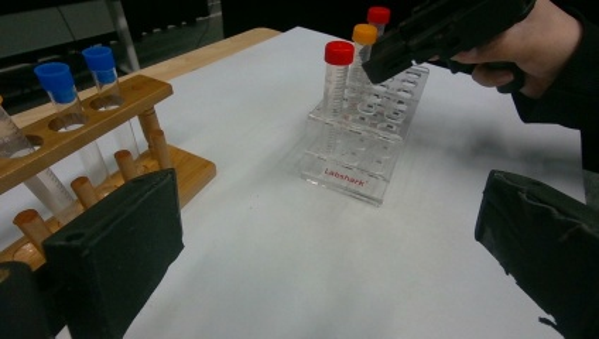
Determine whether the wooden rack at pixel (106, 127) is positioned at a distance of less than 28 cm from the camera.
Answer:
Yes
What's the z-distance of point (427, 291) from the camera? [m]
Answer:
Around 0.218 m.
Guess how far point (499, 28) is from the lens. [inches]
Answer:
It's roughly 8.7 in from the lens.
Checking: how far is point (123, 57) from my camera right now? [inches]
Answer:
It's 71.0 in away.
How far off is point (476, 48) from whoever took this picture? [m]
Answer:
Looks like 0.236 m.
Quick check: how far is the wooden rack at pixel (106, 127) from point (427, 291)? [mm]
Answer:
Around 250 mm, point to point.
